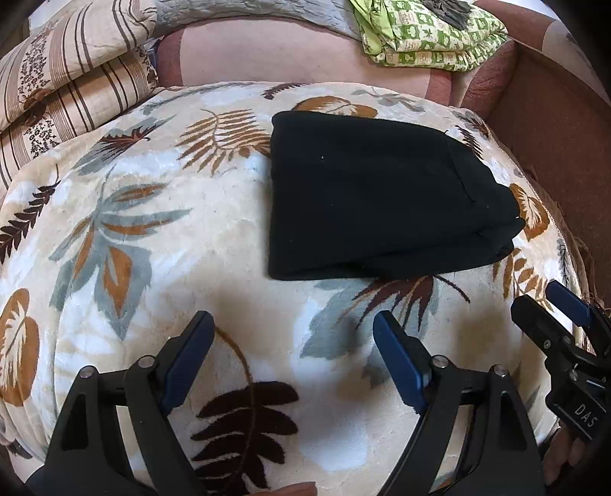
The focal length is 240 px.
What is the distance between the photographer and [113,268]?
13.9 centimetres

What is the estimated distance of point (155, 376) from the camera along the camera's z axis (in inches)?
2.52

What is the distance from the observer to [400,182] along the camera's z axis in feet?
0.477

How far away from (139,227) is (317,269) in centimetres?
14.6

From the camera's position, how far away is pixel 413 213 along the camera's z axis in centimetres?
13.3

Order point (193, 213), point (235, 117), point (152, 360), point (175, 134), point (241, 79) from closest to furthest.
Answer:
point (152, 360) < point (193, 213) < point (175, 134) < point (235, 117) < point (241, 79)

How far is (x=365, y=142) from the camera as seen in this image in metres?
0.163

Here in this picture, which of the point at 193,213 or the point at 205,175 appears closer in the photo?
the point at 193,213

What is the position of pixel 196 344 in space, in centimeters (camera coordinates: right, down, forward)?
(-4.3, 4.2, 9.2)

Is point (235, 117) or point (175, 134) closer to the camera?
point (175, 134)

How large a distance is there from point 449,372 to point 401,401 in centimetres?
6.5

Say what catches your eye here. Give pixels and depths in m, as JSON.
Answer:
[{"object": "black pants", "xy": [377, 198], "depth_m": 0.137}, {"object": "leaf-patterned blanket", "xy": [153, 228], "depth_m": 0.165}]

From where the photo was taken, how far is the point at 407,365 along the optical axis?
2.94 inches

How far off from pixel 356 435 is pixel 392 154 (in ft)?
0.633

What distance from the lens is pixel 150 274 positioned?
0.463 ft

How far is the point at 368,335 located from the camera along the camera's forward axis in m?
0.134

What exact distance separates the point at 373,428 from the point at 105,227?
24.5 cm

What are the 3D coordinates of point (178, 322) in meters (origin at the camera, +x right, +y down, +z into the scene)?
(-0.070, 0.044, 0.125)
